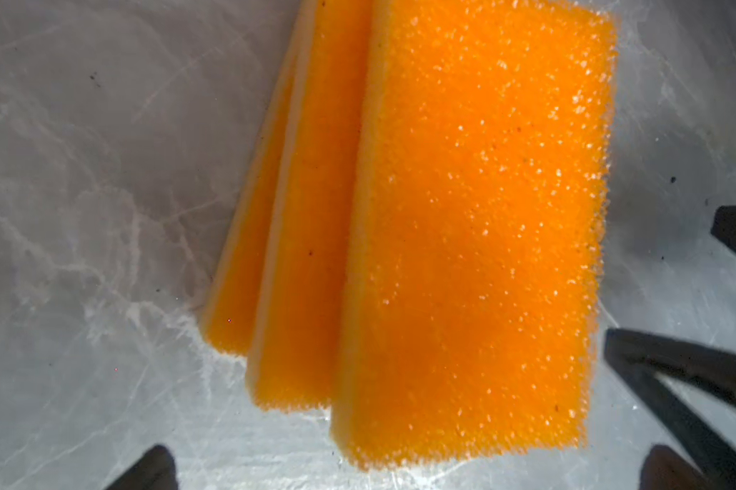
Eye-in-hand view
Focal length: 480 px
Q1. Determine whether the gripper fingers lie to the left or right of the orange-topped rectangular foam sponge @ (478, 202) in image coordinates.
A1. left

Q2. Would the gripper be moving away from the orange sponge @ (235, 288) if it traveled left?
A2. no

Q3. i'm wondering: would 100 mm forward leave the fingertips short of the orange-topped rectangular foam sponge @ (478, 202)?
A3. no

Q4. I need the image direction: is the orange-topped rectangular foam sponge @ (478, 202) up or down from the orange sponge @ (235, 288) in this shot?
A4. up

